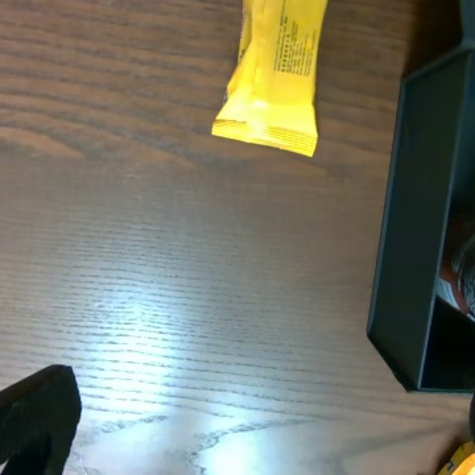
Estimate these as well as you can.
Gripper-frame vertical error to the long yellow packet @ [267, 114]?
1.0 inches up
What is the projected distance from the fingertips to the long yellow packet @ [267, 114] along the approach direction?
7.7 inches
